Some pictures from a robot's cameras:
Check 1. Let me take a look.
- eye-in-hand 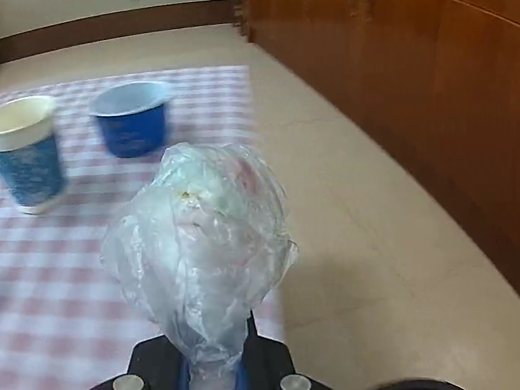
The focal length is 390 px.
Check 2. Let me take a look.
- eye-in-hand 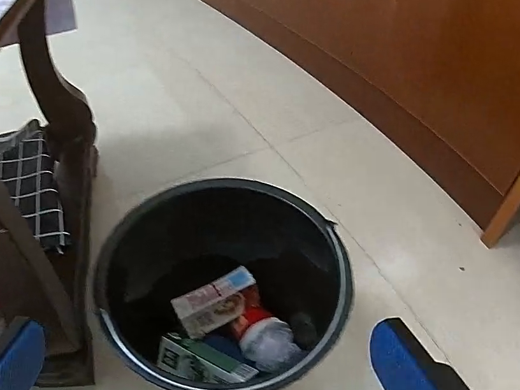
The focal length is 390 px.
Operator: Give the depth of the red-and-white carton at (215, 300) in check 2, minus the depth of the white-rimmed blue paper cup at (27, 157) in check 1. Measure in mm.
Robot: 211 millimeters.
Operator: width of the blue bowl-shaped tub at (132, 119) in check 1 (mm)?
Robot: Approximately 67 millimeters.
